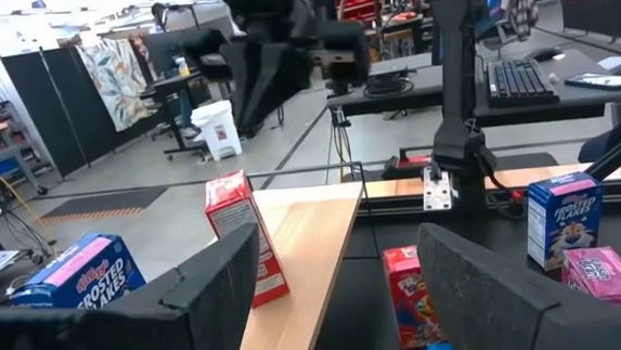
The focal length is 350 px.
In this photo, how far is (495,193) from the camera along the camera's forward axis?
649 millimetres

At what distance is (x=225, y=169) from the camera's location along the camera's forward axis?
3.550 metres

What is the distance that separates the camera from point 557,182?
18.09 inches

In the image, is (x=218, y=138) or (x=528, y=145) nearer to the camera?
(x=528, y=145)

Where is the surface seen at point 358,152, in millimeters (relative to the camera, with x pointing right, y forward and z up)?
(423, 3142, 203)

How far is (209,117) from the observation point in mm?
3732

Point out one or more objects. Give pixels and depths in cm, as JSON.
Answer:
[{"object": "pink box", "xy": [606, 273], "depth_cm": 31.7}]

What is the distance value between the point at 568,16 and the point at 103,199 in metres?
6.080

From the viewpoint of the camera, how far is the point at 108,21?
472.4cm

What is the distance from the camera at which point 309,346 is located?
0.968 ft

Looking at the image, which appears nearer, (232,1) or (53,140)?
(232,1)

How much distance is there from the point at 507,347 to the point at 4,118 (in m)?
5.410

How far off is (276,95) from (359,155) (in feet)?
9.141

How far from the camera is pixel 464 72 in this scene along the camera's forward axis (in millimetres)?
548

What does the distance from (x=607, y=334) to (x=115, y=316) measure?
0.204 ft

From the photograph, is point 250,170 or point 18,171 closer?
point 250,170

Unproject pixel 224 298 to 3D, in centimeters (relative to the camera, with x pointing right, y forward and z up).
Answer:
(-1.8, 7.3, -2.6)

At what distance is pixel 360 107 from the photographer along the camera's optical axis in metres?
1.076
